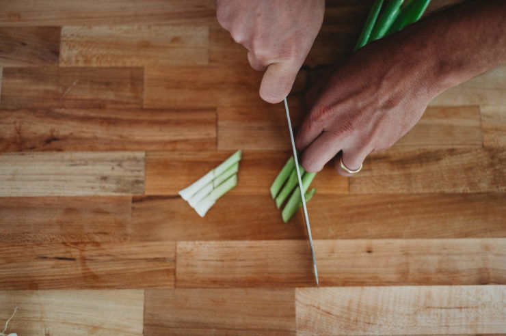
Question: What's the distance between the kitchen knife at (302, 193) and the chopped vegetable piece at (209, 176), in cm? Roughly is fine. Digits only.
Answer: 9

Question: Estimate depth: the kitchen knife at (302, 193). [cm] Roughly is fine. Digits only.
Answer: 45

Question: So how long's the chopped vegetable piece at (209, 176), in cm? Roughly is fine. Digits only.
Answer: 7

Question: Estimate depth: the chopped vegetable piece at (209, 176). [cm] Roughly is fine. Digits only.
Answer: 46

